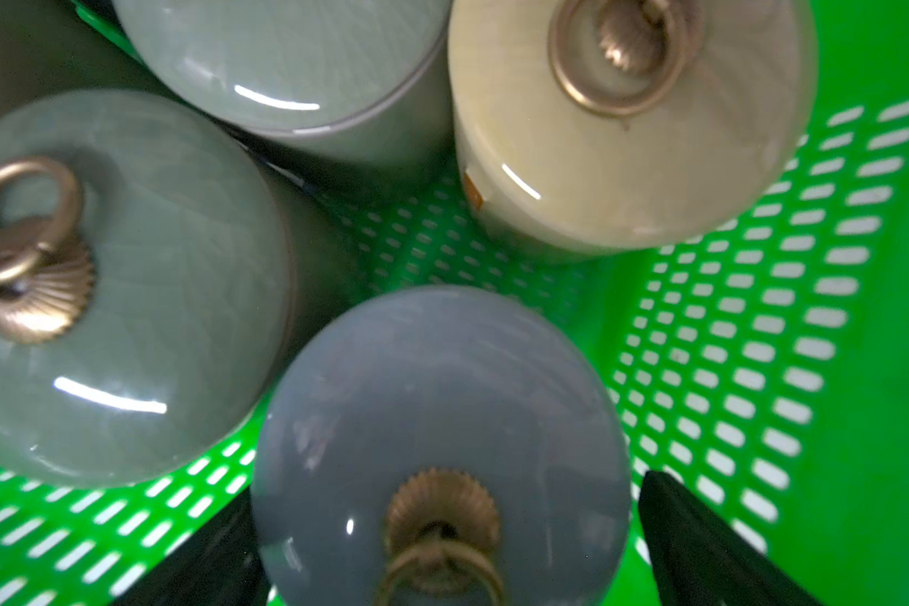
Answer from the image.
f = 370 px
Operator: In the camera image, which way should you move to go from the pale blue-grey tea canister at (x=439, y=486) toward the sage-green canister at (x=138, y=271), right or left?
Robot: left
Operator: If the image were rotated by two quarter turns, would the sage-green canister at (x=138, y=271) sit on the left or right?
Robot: right
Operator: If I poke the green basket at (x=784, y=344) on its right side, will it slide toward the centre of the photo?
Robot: yes
